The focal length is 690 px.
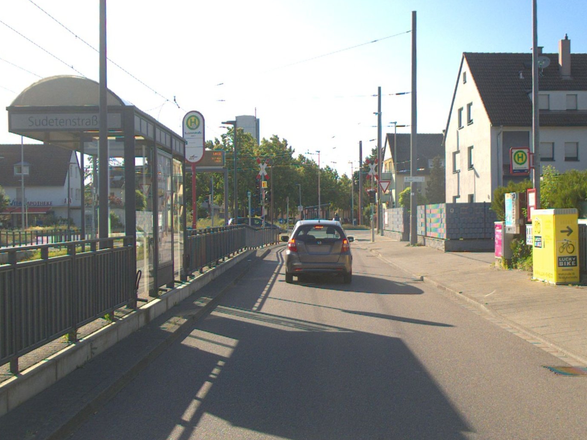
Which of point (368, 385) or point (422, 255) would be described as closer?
point (368, 385)

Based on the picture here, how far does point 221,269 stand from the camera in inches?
705

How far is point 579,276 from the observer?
14.1 m

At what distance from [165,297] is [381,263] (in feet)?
48.3

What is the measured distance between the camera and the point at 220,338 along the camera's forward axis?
29.5 feet

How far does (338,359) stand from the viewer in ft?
25.3

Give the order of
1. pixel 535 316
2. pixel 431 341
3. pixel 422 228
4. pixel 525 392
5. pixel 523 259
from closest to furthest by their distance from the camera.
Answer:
1. pixel 525 392
2. pixel 431 341
3. pixel 535 316
4. pixel 523 259
5. pixel 422 228

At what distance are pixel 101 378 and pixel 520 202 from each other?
1385 cm

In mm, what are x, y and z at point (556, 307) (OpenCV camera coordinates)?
(4398, 1405, 11392)

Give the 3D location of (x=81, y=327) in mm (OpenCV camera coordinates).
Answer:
(-2353, 1134, 7764)

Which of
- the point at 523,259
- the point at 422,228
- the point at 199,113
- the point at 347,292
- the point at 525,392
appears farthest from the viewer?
the point at 422,228

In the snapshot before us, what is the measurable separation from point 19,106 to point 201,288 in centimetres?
580

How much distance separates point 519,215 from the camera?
1771 cm

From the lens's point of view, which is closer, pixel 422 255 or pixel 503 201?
pixel 503 201

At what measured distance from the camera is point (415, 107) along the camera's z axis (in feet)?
109

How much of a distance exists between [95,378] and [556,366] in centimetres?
478

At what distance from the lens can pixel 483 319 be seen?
36.5 ft

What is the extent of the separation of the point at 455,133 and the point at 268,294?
36.1 metres

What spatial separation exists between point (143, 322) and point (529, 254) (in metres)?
11.7

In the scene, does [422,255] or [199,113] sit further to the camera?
[422,255]

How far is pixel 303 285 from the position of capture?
16.3 m

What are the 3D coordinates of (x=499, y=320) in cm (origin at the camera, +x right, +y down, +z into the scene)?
(332, 154, 1102)

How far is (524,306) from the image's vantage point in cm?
1172
